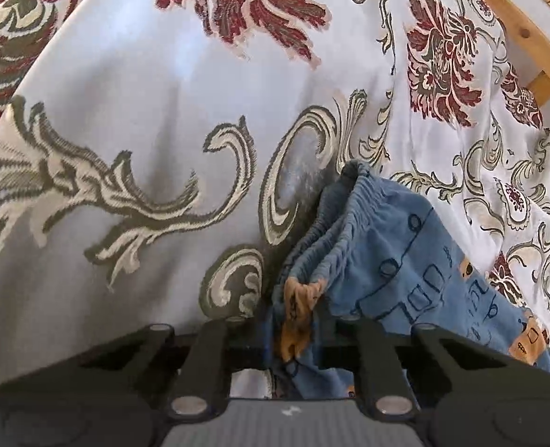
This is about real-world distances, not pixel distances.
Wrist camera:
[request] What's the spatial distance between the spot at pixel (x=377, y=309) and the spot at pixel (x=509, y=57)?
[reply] 60.1 centimetres.
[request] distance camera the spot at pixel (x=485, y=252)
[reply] 29.0 centimetres.
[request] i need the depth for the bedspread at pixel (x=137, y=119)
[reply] 9.5 centimetres.
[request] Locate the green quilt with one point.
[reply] Not in view.
